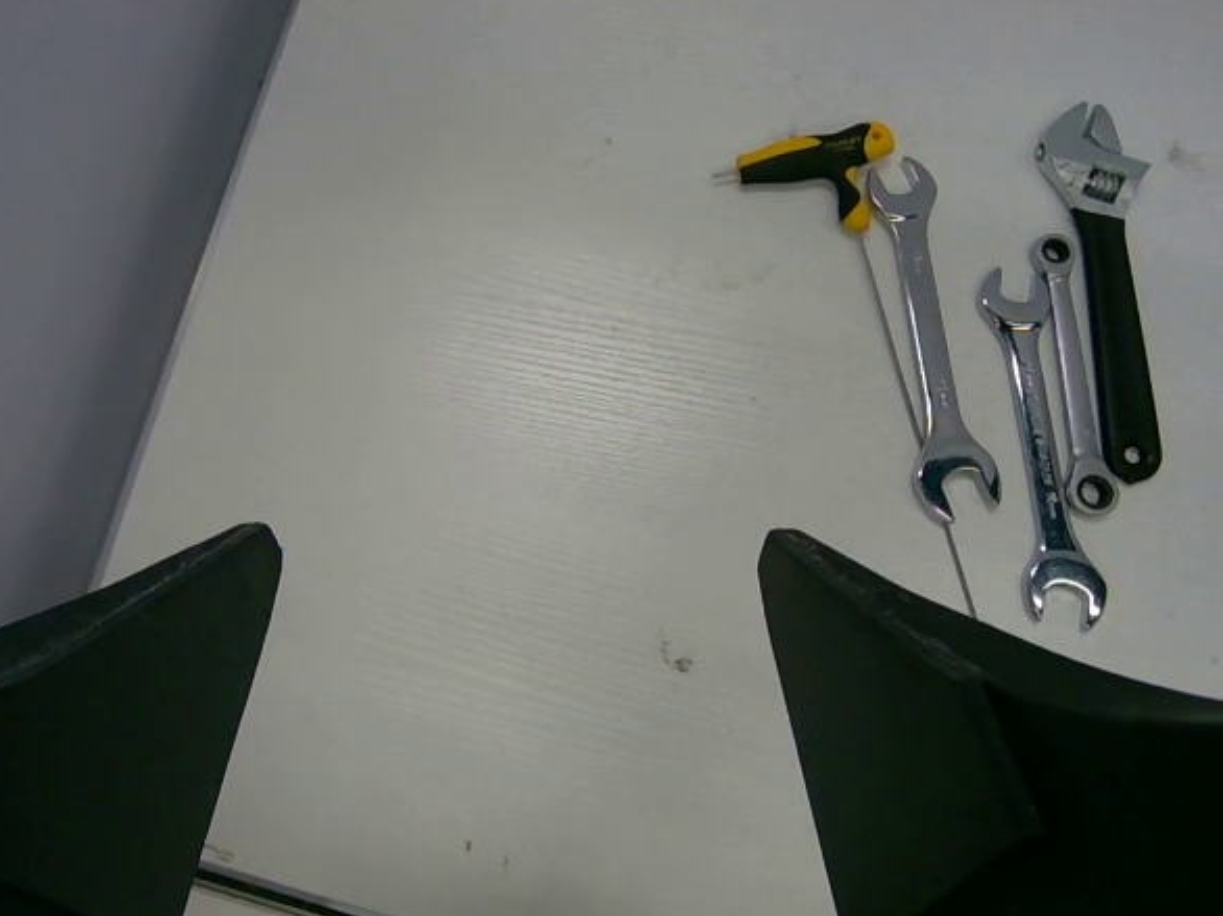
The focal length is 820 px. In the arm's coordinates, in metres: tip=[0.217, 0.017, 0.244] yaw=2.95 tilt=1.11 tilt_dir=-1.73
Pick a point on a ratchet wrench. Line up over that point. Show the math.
Ratchet wrench: at (1090, 485)
Going straight down, the gripper lands at: (568, 602)
Offset right in the picture ≈ 0.241 m
Offset up in the picture ≈ 0.052 m
Picture right, in the arm's axes = (cos(yaw), sin(yaw)) = (cos(2.95), sin(2.95)) = (-0.982, 0.190)
Picture up, in the arm's axes = (-sin(yaw), cos(yaw)) = (-0.190, -0.982)
Move = offset right × picture right + offset up × picture up = 0.241 × (-0.982, 0.190) + 0.052 × (-0.190, -0.982) = (-0.247, -0.005) m
Goal = tip + move = (0.217, 0.017) + (-0.247, -0.005) = (-0.030, 0.012) m
Length of the move = √((-0.247)² + (-0.005)²) = 0.247 m
Lined up to begin with (within 0.02 m)? 0.247 ≥ 0.02, so no
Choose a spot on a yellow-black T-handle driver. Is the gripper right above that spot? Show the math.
Yellow-black T-handle driver: at (808, 157)
Going straight down, the gripper lands at: (568, 602)
Offset right in the picture ≈ 0.120 m
Offset up in the picture ≈ 0.214 m
Picture right, in the arm's axes = (cos(yaw), sin(yaw)) = (cos(2.95), sin(2.95)) = (-0.982, 0.190)
Picture up, in the arm's axes = (-sin(yaw), cos(yaw)) = (-0.190, -0.982)
Move = offset right × picture right + offset up × picture up = 0.120 × (-0.982, 0.190) + 0.214 × (-0.190, -0.982) = (-0.159, -0.187) m
Goal = tip + move = (0.217, 0.017) + (-0.159, -0.187) = (0.058, -0.170) m
Length of the move = √((-0.159)² + (-0.187)²) = 0.245 m
Lined up (within 0.02 m)? 0.245 ≥ 0.02, so no
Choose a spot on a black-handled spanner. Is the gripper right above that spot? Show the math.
Black-handled spanner: at (1082, 157)
Going straight down, the gripper lands at: (568, 602)
Offset right in the picture ≈ 0.253 m
Offset up in the picture ≈ 0.212 m
Picture right, in the arm's axes = (cos(yaw), sin(yaw)) = (cos(2.95), sin(2.95)) = (-0.982, 0.190)
Picture up, in the arm's axes = (-sin(yaw), cos(yaw)) = (-0.190, -0.982)
Move = offset right × picture right + offset up × picture up = 0.253 × (-0.982, 0.190) + 0.212 × (-0.190, -0.982) = (-0.289, -0.160) m
Goal = tip + move = (0.217, 0.017) + (-0.289, -0.160) = (-0.072, -0.143) m
Length of the move = √((-0.289)² + (-0.160)²) = 0.330 m
Lined up (within 0.02 m)? 0.330 ≥ 0.02, so no
